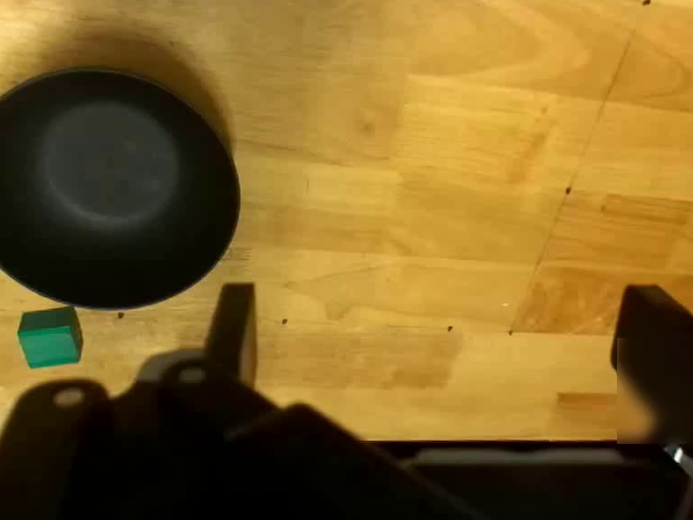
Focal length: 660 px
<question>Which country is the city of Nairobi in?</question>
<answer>Nairobi is in Kenya.</answer>
<question>Could you figure out which of the spot at pixel (339, 235) and the spot at pixel (224, 158) is farther away? Tell me briefly.</question>
<answer>The spot at pixel (339, 235) is the farther one.</answer>
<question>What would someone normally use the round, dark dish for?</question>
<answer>Holding or serving food</answer>
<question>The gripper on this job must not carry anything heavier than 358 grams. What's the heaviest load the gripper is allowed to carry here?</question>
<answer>The gripper may carry up to 358 grams.</answer>
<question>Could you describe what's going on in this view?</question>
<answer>The camera looks down at a light wooden surface with a round black bowl and a small green block on the left side. Dark gripper parts reach in from the bottom and right edges. A few small dark dots and a faint line mark the wood.</answer>
<question>is the camera less than 0.42 m away from the spot at pixel (391, 441)
True or false?</question>
<answer>False.</answer>
<question>between the spot at pixel (459, 67) and the spot at pixel (363, 316) which is further from camera
Tell me briefly.</question>
<answer>That's the spot at pixel (363, 316).</answer>
<question>is the black bowl at (100, 188) closer than 0.7 m to the camera
True or false?</question>
<answer>True.</answer>
